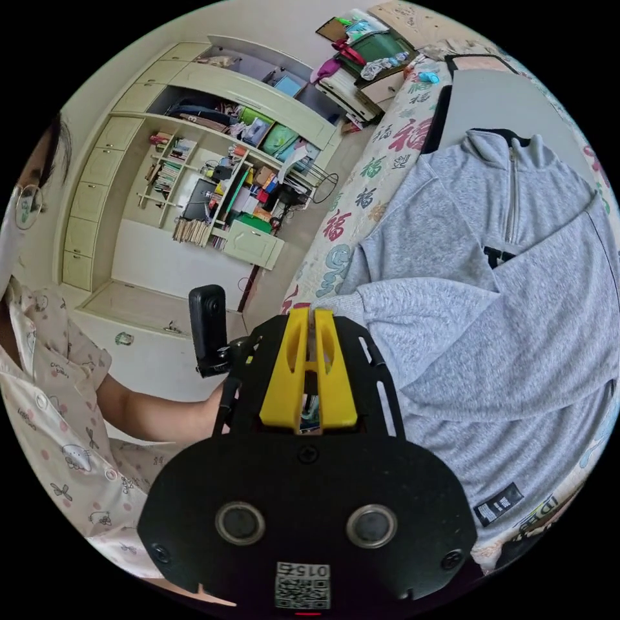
**The point at (196, 237) vs the point at (232, 247), which is nearer the lens?**
The point at (196, 237).

**Can you estimate how far the point at (363, 477) is from the point at (196, 237) (feet)?**
7.6 feet.

**What depth does the camera see the point at (265, 161) at (feet)?**
5.0 feet.

**Between the point at (231, 163) and the point at (363, 477), which is at greater depth?**
The point at (231, 163).

**What is the distance between the camera and the point at (246, 177) (feet)?**
5.5 feet.

